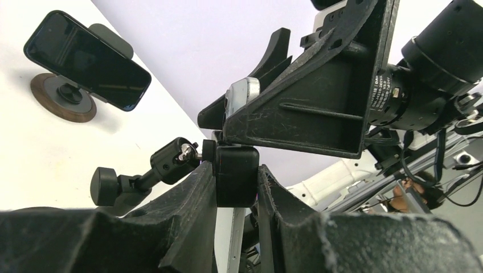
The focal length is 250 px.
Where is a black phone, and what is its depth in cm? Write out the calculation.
Pixel: (64, 48)
Edges: (76, 82), (103, 41)
Span in the image = √((103 − 76)² + (82 − 41)²) = 49 px
True span ≈ 6.9 cm
Distance from the camera = focal length × true span ÷ span in the image = 250 × 6.9 ÷ 49 = 35.2 cm
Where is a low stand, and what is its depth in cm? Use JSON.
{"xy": [68, 100], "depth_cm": 37.6}
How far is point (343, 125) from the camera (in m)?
0.149
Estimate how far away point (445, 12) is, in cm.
17.7
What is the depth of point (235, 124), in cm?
13.5
